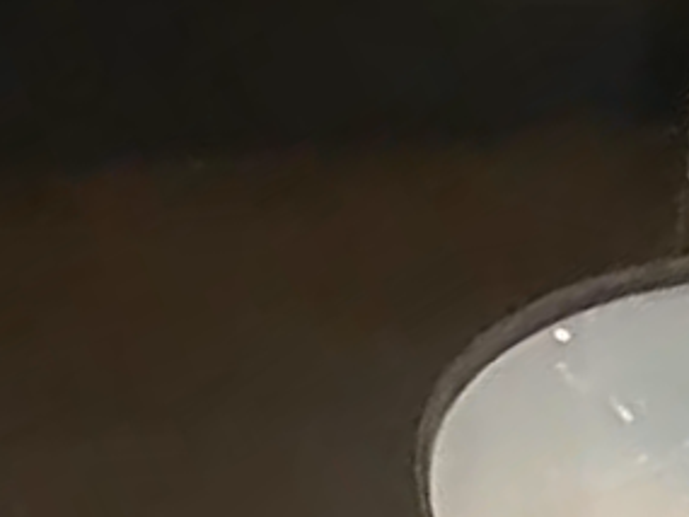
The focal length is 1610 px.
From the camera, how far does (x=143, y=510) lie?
3.040ft

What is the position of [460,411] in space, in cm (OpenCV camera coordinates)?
(7.0, 9.3, 97.5)

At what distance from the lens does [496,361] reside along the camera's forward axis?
3.257 feet

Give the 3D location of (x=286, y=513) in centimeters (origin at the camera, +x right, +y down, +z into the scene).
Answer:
(-3.2, 14.2, 89.7)

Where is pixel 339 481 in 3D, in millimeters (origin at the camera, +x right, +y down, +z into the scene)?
(-3, 128, 918)

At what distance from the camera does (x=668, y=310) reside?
3.581ft

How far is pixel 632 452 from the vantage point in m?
1.068

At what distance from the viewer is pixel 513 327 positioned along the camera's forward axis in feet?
3.228

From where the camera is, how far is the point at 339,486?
0.914 m

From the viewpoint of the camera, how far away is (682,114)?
1082 millimetres

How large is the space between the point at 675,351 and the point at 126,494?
0.388 m

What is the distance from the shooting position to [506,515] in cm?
98.7

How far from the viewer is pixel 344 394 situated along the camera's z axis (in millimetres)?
1059

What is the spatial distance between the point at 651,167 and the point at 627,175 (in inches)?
0.66
